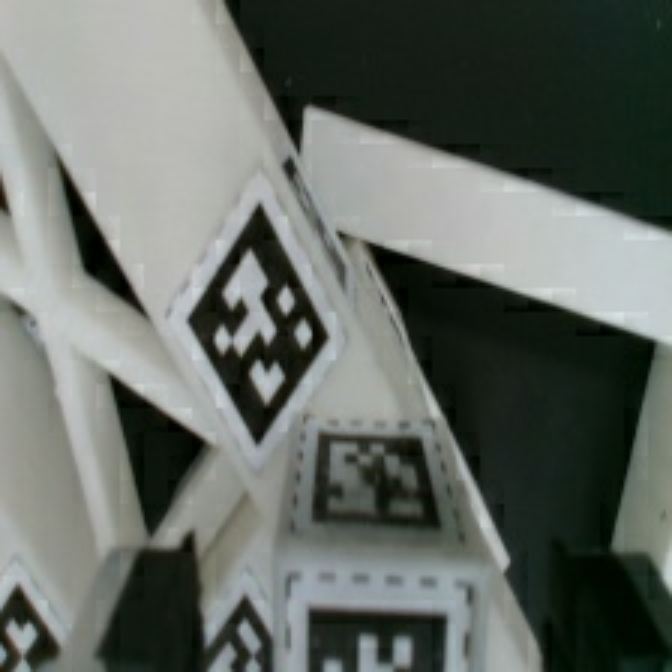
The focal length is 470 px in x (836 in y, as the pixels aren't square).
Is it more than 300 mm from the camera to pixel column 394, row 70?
Nope.
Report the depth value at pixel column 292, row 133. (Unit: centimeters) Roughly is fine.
About 18 cm.
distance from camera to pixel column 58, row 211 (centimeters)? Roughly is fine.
About 11 cm.
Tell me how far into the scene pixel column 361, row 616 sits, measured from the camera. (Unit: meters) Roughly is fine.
About 0.07 m.
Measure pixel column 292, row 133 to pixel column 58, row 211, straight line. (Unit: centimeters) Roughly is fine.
About 9 cm.
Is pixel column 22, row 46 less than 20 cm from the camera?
Yep.
